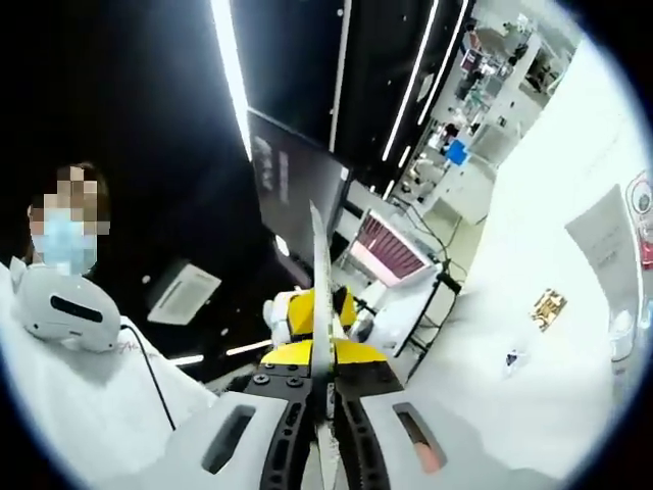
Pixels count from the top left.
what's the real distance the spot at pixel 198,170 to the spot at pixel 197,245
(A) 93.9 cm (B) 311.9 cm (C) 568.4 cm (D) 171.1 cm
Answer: (A) 93.9 cm
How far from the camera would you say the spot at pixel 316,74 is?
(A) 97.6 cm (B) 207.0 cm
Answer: (B) 207.0 cm
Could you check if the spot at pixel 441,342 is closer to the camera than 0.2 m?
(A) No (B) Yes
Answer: (A) No
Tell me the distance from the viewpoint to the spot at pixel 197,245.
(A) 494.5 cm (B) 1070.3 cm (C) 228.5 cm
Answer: (C) 228.5 cm
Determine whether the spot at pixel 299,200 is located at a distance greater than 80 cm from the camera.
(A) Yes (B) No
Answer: (B) No
